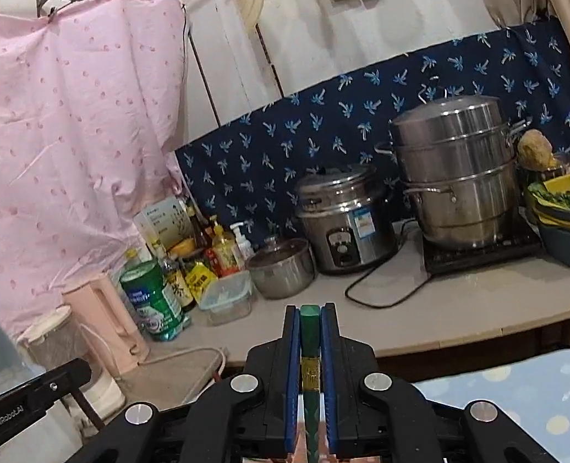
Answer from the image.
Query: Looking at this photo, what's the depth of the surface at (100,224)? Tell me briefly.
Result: 0.942 m or so.
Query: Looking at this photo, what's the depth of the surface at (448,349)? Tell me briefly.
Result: 0.561 m or so.
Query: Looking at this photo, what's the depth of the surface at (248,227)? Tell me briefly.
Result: 1.335 m or so.
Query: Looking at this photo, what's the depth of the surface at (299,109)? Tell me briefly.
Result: 1.060 m or so.
